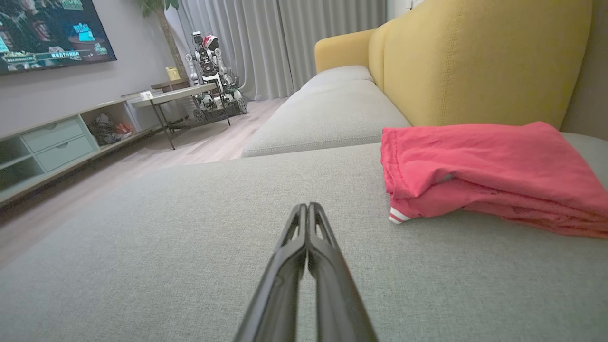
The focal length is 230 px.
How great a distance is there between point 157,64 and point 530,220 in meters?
3.688

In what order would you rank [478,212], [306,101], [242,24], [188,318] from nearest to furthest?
[188,318] → [478,212] → [306,101] → [242,24]

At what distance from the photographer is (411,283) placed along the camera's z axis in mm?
206

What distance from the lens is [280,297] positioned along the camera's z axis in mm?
62

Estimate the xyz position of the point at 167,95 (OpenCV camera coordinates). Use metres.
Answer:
(-1.157, -0.635, 1.976)

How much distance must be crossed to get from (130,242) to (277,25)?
373.5 centimetres

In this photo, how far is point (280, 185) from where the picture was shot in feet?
1.279

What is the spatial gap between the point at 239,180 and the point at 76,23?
110.88 inches

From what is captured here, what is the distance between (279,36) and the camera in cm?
342.5

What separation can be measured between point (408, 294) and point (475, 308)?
4.9cm

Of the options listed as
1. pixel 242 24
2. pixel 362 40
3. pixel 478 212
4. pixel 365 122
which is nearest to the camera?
pixel 478 212

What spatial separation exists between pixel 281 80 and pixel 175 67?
150.0cm

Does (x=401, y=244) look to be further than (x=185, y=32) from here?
No

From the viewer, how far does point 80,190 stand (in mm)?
1650

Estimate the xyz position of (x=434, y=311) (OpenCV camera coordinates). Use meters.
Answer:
(0.104, 0.113, 0.185)

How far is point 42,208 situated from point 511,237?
2348 mm

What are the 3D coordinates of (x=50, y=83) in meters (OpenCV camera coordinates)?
(-2.093, -0.715, 1.823)

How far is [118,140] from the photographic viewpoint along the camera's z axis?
7.104 feet

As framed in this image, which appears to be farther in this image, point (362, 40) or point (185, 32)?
point (185, 32)

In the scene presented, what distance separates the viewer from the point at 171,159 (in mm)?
1878

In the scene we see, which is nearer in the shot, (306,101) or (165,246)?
(165,246)

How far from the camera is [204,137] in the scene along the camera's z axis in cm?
235.1

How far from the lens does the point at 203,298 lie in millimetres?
237
